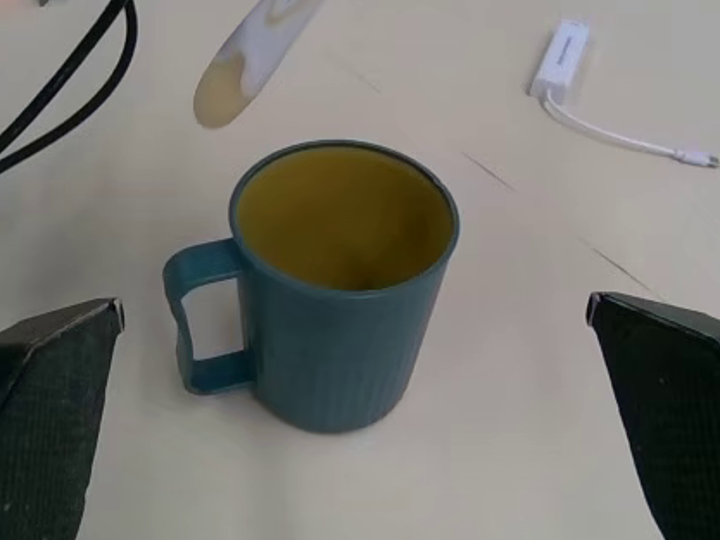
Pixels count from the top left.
Measuring x from the photo's centre, increasing to the left, is the handle's horizontal error negative or positive?
positive
If a tool sweeps the handle rightward in the camera image, does the handle get closer to the mug?
yes
